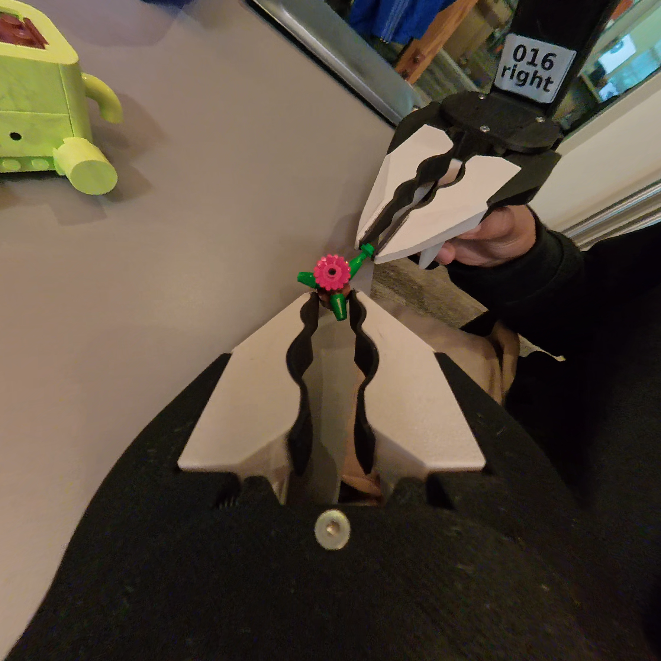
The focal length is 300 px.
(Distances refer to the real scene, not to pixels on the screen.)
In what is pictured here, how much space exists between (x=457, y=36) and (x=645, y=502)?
443.0cm

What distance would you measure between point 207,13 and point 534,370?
421mm

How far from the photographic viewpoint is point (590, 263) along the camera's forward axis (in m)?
0.29

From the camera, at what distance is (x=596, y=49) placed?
235.2 cm

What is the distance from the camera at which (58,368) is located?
4.25 inches

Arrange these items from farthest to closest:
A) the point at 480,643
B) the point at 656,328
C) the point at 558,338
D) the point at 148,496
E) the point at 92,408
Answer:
the point at 558,338 → the point at 656,328 → the point at 92,408 → the point at 148,496 → the point at 480,643

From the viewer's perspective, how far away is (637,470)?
0.592 ft

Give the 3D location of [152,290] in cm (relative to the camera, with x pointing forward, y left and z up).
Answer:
(13.3, 7.8, 1.8)

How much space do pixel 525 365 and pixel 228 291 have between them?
1.092ft

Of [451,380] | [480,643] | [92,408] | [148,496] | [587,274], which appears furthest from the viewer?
[587,274]

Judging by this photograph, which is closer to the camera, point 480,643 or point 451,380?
point 480,643

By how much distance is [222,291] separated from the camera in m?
0.15

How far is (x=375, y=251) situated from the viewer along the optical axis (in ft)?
0.46

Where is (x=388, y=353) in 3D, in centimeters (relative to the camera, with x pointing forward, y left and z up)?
(9.6, -1.9, -0.7)

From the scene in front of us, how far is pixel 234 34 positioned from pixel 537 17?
204mm

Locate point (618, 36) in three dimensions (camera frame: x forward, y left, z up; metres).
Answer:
(2.211, -2.222, 2.275)

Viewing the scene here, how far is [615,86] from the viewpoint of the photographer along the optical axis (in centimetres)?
300.4

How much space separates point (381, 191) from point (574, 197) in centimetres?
308.6

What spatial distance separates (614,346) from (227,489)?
0.29 meters

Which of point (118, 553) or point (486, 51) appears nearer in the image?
point (118, 553)

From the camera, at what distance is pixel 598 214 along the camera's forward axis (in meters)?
2.28

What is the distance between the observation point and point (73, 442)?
0.340ft
